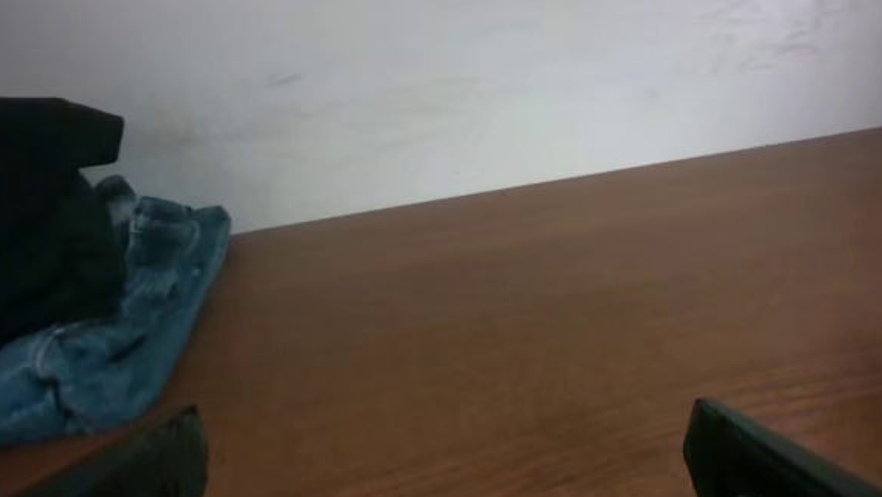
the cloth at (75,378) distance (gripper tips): 33 centimetres
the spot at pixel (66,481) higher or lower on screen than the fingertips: lower
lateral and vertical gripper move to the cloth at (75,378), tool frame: left by 24 centimetres and down by 14 centimetres
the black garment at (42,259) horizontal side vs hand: left
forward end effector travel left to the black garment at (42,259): 23 centimetres
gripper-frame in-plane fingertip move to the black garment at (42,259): left by 28 centimetres and down by 8 centimetres
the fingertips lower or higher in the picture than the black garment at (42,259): lower
